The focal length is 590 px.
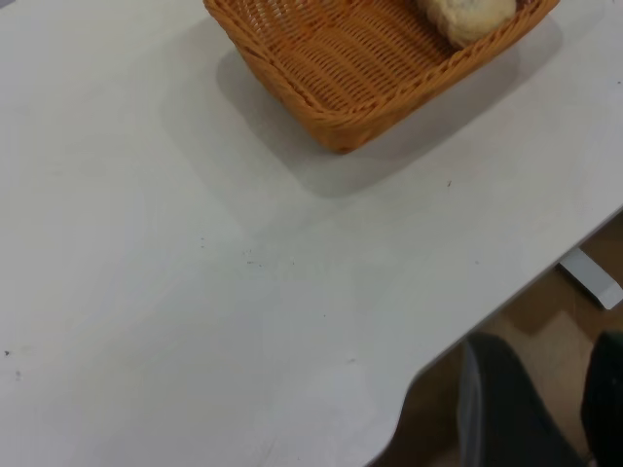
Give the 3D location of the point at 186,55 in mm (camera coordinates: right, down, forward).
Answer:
(-130, -183, 594)

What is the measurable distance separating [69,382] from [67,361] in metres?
0.017

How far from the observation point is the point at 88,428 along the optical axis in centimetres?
42.7

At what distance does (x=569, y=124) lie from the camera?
1.728 ft

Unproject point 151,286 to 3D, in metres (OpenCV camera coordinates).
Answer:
(-0.133, 0.037, 0.477)

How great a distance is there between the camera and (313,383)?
0.431 metres

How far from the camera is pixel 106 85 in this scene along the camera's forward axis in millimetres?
583

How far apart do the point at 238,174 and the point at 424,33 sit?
22.3 cm

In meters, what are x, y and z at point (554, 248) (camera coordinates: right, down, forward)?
(0.185, 0.006, 0.470)

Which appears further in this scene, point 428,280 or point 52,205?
point 52,205

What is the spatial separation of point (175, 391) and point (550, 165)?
1.158 feet

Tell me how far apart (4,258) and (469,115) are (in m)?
0.417

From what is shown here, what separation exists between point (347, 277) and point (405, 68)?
8.30 inches

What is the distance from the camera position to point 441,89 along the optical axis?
1.590 ft

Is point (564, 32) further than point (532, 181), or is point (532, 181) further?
point (564, 32)

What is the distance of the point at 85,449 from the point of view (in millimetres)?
420

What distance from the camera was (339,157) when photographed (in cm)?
52.5

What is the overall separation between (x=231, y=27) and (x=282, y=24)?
0.098m

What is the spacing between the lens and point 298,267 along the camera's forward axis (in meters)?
0.476

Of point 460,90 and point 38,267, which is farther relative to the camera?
point 460,90

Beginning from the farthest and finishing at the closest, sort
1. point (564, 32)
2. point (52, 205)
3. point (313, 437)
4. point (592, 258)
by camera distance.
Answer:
point (592, 258) > point (564, 32) > point (52, 205) > point (313, 437)

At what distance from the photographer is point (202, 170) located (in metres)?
0.527

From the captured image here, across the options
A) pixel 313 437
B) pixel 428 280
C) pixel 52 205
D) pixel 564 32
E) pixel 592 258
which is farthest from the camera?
pixel 592 258
